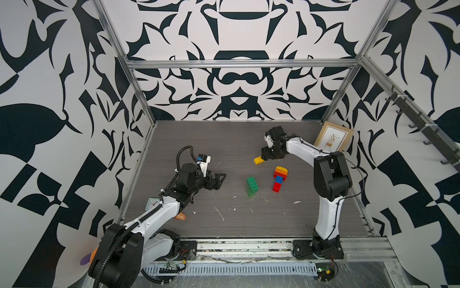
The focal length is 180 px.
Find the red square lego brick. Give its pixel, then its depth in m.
(276, 188), 0.906 m
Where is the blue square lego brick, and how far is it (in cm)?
(278, 180), 96.3 cm
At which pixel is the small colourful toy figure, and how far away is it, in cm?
(181, 216), 82.3 cm
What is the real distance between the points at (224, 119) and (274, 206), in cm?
65.6
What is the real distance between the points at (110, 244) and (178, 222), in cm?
43.5
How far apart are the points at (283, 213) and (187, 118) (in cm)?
84.5
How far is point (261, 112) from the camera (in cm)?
122.2
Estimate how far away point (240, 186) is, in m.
0.933
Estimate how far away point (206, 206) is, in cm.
88.4
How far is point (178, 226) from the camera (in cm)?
82.5
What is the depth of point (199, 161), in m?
0.751
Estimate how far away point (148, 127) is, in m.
1.267
